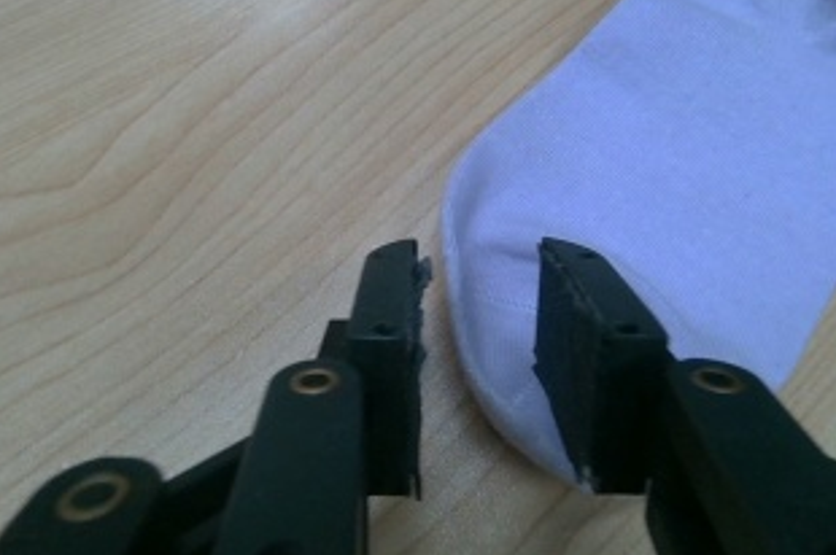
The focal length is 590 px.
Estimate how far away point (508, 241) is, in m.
0.113
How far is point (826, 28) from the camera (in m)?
0.160
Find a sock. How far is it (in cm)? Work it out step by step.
Pixel: (705, 152)
Edges: (543, 83), (835, 288)
Apparent span = sqrt((835 - 543)^2 + (288 - 83)^2) = 357 px
Actual span ≈ 7.8 cm
Depth = focal length * actual span / apparent span = 590 * 7.8 / 357 = 12.9 cm
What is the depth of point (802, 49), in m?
0.159
